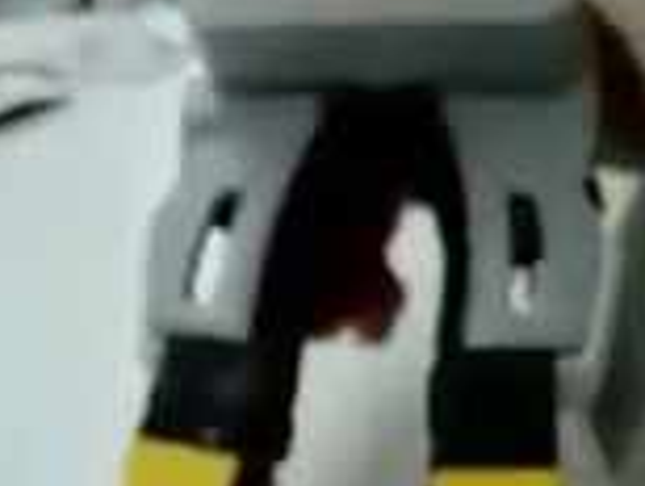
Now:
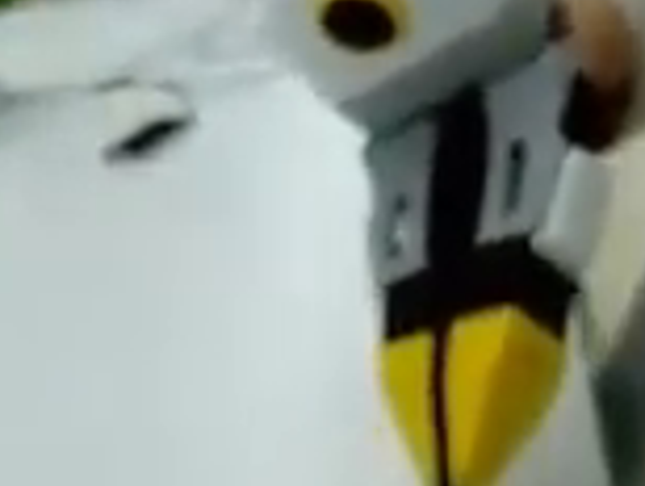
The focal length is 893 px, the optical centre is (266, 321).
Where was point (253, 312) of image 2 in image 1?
[109, 271]
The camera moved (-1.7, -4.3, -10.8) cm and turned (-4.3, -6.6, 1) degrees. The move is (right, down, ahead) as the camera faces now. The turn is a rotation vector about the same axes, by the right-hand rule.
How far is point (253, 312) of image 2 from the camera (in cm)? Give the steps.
In image 1: (109, 271)
Lens distortion: small
With the camera's turn undone = (109, 271) rotated by (4.3, 6.6, -1) degrees = (211, 206)
Disparity in y = 206 − 312 = -106 px
Pixels from centre = 206 − 321 = -115 px
Depth = (focal length × move down − pixels from centre × move ahead) ÷ disparity = (893 × (-4.3) − (-115) × (-10.8)) ÷ (-106) = (-3839.9 − 1242) ÷ (-106) = -5081.9 ÷ (-106) = 47.9 cm
